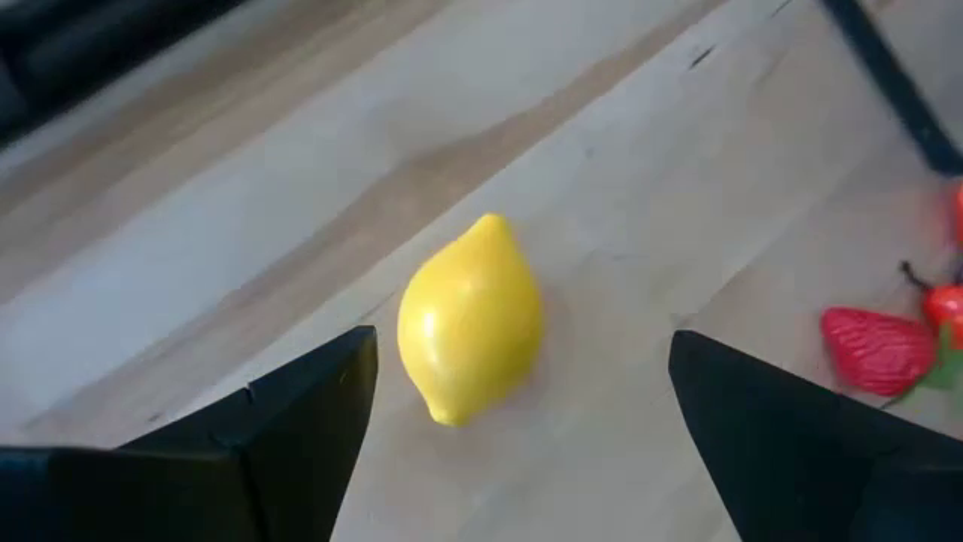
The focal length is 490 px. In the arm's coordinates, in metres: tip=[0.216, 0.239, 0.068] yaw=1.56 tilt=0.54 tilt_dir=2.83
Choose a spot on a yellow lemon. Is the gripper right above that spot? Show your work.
Yellow lemon: at (470, 315)
Where the gripper would land: (502, 359)
Offset right in the image ≈ -0.009 m
Offset up in the image ≈ 0.012 m
Image right, in the arm's axes = (cos(yaw), sin(yaw)) = (cos(1.56), sin(1.56)) = (0.011, 1.000)
Image up, in the arm's axes = (-sin(yaw), cos(yaw)) = (-1.000, 0.011)
Move = offset right × image right + offset up × image up = -0.009 × (0.011, 1.000) + 0.012 × (-1.000, 0.011) = (-0.012, -0.009) m
New position = tip + move = (0.216, 0.239) + (-0.012, -0.009) = (0.204, 0.230) m
Length of the move = √((-0.012)² + (-0.009)²) = 0.015 m
Lined up (within 0.02 m)? 0.015 < 0.02, so yes
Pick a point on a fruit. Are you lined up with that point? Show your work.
Fruit: at (880, 345)
Where the gripper would land: (502, 359)
Offset right in the image ≈ 0.148 m
Offset up in the image ≈ 0.004 m
Image right, in the arm's axes = (cos(yaw), sin(yaw)) = (cos(1.56), sin(1.56)) = (0.011, 1.000)
Image up, in the arm's axes = (-sin(yaw), cos(yaw)) = (-1.000, 0.011)
Move = offset right × image right + offset up × image up = 0.148 × (0.011, 1.000) + 0.004 × (-1.000, 0.011) = (-0.002, 0.148) m
New position = tip + move = (0.216, 0.239) + (-0.002, 0.148) = (0.214, 0.387) m
Length of the move = √((-0.002)² + 0.148²) = 0.148 m
Lined up (within 0.02 m)? 0.148 ≥ 0.02, so no
